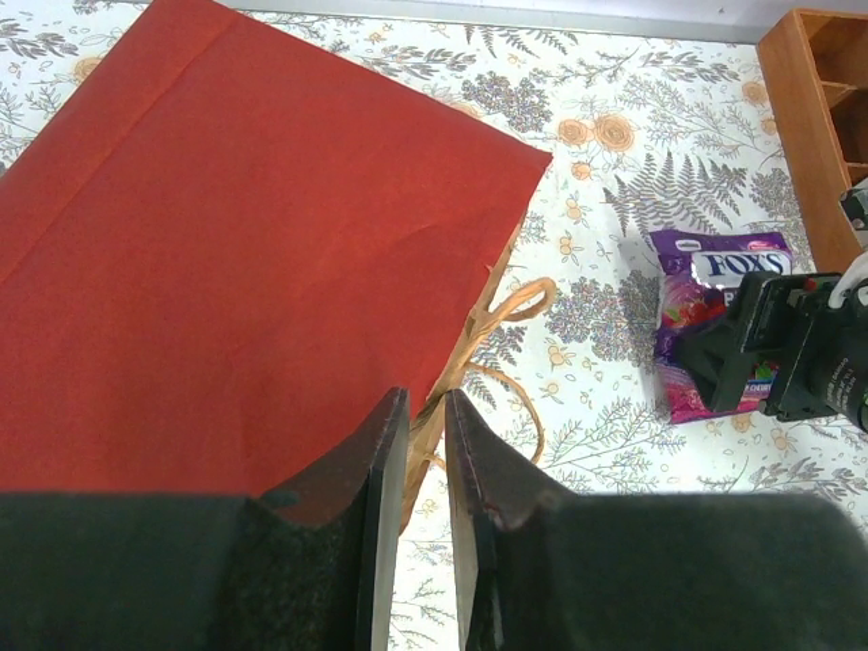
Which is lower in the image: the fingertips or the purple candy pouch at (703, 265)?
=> The fingertips are lower in the image.
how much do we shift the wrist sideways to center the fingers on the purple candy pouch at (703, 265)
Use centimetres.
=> Estimate: 21 centimetres to the right.
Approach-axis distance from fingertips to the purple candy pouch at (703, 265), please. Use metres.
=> About 0.21 metres along the axis.
